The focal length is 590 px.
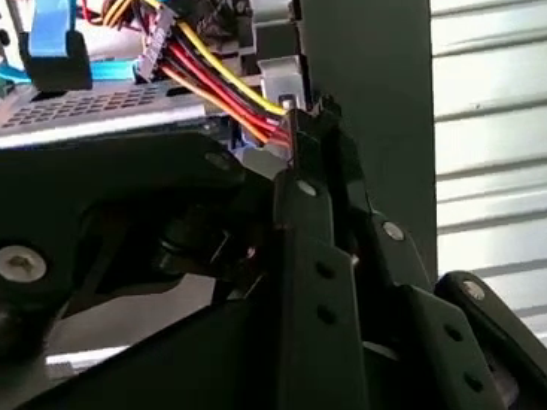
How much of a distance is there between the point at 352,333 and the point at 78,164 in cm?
4.9

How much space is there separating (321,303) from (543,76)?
0.323 m

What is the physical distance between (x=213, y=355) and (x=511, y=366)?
5.9 cm

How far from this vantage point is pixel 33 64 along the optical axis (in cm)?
13.1

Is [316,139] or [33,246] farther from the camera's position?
[316,139]

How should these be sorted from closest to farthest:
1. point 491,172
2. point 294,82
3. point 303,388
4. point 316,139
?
point 303,388
point 316,139
point 294,82
point 491,172

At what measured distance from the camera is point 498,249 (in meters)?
0.408

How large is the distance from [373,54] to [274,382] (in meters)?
0.119

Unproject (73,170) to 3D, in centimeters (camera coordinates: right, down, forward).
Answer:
(-3.0, -0.5, 8.9)

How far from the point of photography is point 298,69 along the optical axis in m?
0.171

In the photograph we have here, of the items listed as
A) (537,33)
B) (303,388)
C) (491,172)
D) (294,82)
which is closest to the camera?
(303,388)

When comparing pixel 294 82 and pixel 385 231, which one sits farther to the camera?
pixel 294 82

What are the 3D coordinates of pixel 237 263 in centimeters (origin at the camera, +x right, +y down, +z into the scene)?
(-0.7, 1.1, 11.5)

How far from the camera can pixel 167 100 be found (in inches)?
8.23

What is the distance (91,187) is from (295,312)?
3.6 centimetres

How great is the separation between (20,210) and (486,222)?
0.367m

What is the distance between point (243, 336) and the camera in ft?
0.278

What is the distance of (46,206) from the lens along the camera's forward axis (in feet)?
0.263

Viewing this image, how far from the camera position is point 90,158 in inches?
3.69

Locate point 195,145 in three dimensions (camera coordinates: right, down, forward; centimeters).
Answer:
(-1.5, -1.2, 11.3)

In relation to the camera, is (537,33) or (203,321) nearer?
(203,321)

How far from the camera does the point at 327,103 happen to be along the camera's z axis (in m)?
0.167

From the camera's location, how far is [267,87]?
0.173m
